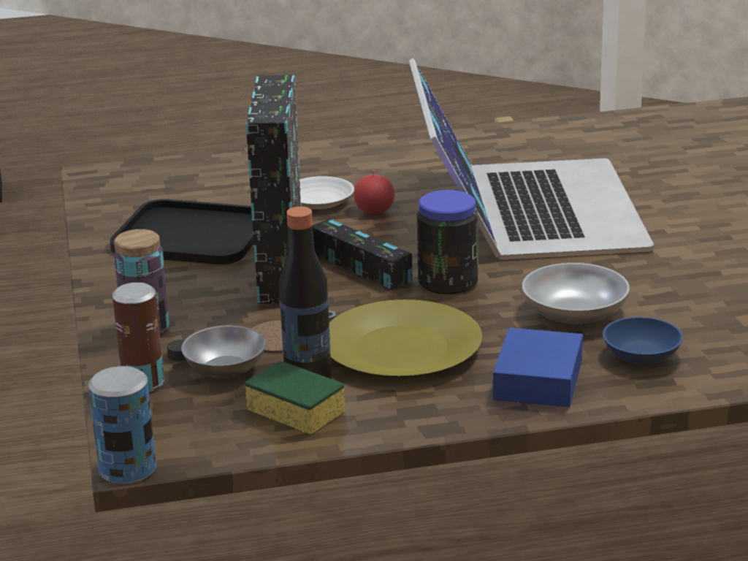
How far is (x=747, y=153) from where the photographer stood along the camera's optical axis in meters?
2.731

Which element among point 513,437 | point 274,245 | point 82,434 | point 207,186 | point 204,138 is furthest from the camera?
point 204,138

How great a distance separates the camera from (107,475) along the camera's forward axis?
1.888 meters

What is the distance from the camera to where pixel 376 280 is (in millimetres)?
2337

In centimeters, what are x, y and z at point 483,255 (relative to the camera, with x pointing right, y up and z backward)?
(16.0, 3.7, -241.0)

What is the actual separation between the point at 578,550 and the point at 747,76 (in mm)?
2497

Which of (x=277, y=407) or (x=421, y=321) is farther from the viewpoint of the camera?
(x=421, y=321)

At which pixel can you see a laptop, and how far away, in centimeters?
(540,199), 255.5 centimeters

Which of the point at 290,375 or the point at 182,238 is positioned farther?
the point at 182,238

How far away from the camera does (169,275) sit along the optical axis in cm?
237.9

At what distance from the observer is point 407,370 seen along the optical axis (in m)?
2.088

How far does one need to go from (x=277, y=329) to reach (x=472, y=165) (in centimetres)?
61.0

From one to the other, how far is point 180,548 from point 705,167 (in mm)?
1284

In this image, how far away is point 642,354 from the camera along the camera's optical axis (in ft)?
6.788

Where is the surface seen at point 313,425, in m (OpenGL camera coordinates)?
(-0.073, -0.173, -1.972)

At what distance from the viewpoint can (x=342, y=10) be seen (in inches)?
230.17

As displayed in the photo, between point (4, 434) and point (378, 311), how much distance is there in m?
1.662

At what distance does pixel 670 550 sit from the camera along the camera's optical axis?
10.451 ft

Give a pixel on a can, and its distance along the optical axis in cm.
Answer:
(139, 331), 203.2 cm
